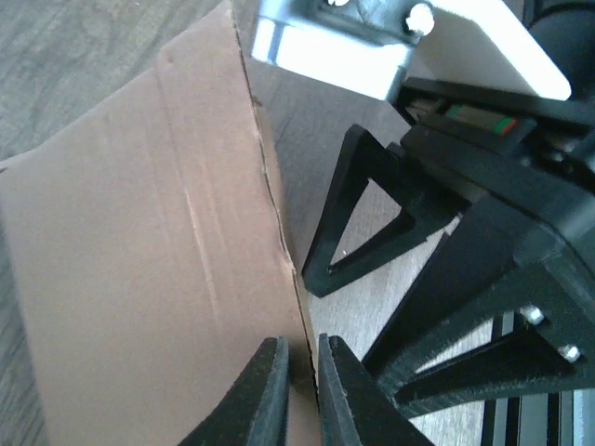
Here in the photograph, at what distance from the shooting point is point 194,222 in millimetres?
116

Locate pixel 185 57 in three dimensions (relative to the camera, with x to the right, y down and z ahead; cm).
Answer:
(-3.7, -5.5, 11.7)

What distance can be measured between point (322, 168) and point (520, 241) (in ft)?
0.75

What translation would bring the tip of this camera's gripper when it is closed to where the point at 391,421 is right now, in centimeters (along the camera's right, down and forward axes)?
(1.3, -0.5, -4.1)

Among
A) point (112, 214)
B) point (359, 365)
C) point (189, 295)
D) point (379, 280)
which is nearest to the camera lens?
point (359, 365)

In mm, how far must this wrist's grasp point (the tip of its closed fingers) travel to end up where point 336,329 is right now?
163

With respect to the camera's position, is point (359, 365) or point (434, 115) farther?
point (434, 115)

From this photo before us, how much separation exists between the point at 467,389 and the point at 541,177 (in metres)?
0.07

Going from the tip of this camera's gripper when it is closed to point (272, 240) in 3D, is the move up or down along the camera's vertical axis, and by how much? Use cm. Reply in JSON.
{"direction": "up", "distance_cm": 3.1}

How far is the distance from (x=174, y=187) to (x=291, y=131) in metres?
0.19

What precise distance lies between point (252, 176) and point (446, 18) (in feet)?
0.20

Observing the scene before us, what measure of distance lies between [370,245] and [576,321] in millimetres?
104

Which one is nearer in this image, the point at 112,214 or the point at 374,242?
the point at 112,214

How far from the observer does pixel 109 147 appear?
0.14 meters

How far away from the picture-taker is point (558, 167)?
0.258 ft

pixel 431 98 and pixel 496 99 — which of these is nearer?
pixel 496 99

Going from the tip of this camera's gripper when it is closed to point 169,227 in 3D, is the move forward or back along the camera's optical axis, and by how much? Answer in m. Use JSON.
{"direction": "forward", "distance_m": 0.028}

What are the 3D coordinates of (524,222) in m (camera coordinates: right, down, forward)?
(0.044, -0.001, 0.071)

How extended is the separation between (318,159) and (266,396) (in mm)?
247

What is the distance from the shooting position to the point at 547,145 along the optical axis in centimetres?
8.3

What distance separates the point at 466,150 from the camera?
9.6 centimetres

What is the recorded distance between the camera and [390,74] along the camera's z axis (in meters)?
0.09

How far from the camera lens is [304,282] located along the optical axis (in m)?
0.18

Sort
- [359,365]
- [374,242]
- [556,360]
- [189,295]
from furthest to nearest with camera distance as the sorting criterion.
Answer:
[374,242]
[189,295]
[556,360]
[359,365]

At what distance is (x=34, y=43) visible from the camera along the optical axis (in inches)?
11.52

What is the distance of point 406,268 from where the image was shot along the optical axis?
0.901 ft

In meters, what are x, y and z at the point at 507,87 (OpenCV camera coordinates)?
(0.058, -0.039, 0.101)
